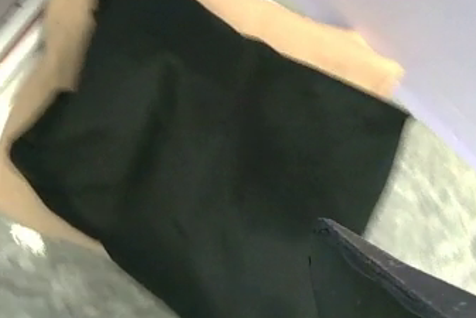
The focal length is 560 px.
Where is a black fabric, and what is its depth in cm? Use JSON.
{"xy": [198, 149], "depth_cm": 30.7}
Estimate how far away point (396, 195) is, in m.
0.437
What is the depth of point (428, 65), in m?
0.406
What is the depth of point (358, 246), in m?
0.120
